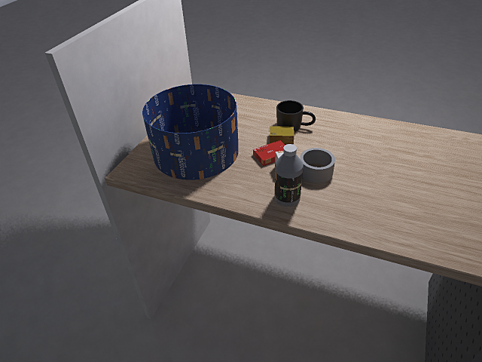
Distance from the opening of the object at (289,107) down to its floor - 6.1 cm
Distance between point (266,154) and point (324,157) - 16.2 cm
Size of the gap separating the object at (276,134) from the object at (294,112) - 0.8 cm
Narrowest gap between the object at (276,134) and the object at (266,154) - 0.7 cm
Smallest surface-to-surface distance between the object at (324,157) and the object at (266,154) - 4.8 cm
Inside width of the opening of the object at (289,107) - 7.5 cm
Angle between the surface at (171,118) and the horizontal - 89 deg
